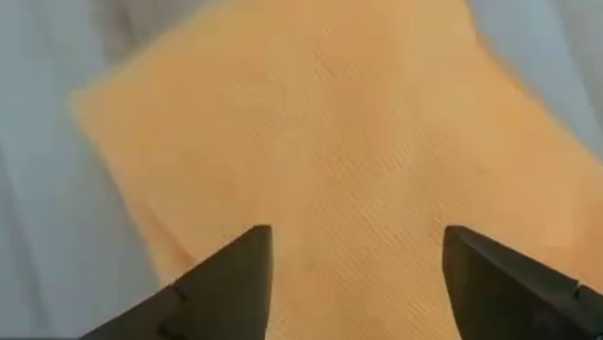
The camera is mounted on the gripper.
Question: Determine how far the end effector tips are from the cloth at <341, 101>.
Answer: 7.3 centimeters.

